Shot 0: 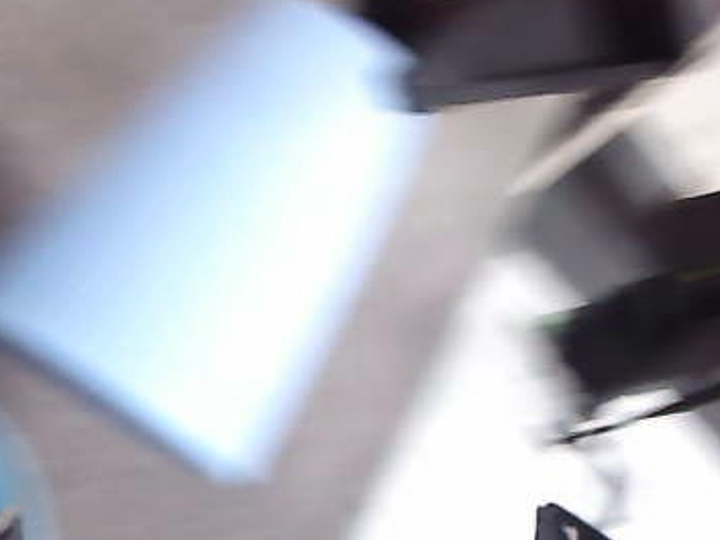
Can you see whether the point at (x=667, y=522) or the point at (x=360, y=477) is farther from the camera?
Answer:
point at (x=667, y=522)
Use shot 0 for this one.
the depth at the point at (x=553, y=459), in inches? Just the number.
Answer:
20.9
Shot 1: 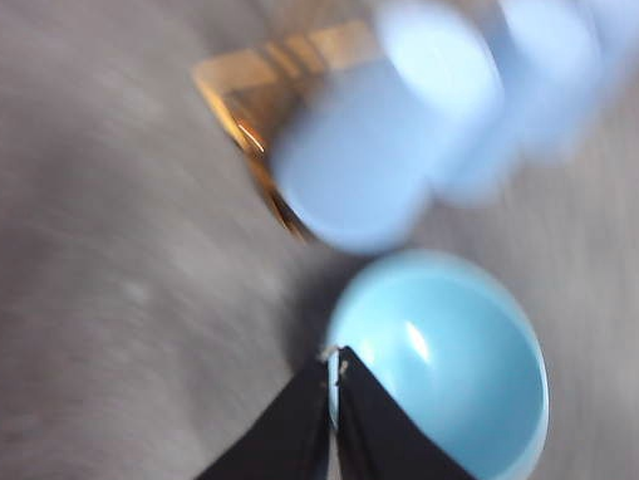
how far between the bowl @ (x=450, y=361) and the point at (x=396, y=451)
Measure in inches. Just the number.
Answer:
10.5
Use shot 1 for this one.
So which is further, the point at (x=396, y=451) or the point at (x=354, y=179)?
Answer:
point at (x=354, y=179)
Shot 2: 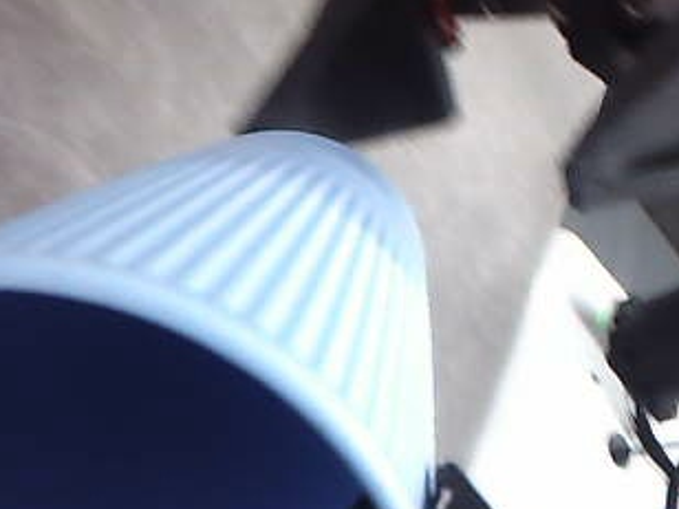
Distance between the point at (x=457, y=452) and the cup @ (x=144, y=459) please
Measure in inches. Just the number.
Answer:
10.3
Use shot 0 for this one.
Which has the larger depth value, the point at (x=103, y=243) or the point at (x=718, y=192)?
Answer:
point at (x=718, y=192)
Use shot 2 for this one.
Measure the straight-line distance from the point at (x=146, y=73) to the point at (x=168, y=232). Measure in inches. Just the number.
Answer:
11.3
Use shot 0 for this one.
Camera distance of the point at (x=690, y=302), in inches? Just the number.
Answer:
20.2
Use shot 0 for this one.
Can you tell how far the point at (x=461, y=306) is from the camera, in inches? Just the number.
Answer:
21.2
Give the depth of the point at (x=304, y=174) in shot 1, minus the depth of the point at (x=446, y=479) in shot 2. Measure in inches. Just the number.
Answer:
6.6
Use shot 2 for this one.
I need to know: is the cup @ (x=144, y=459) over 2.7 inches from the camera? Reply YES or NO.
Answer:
YES.
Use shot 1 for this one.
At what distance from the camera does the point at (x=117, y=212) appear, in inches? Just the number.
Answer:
12.9
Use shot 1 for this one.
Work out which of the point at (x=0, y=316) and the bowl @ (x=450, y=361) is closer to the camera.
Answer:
point at (x=0, y=316)
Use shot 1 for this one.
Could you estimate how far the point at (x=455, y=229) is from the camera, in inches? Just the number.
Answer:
15.5
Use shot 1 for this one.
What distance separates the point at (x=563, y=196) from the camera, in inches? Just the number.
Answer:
17.2
